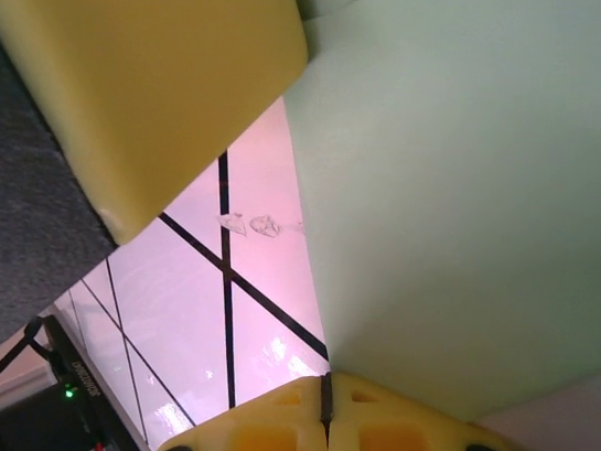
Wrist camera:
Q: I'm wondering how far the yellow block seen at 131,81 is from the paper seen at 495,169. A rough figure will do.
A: Roughly 4 centimetres
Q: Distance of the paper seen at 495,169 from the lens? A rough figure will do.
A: Roughly 5 centimetres
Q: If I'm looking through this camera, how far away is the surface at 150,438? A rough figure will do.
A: Roughly 27 centimetres
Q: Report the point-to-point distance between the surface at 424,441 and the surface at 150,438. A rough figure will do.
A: Roughly 25 centimetres
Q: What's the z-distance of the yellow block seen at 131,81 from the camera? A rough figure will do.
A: Roughly 5 centimetres
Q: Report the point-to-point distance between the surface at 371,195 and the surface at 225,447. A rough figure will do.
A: Roughly 4 centimetres
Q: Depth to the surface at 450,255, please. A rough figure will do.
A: Roughly 6 centimetres
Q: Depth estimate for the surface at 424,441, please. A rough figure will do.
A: Roughly 7 centimetres
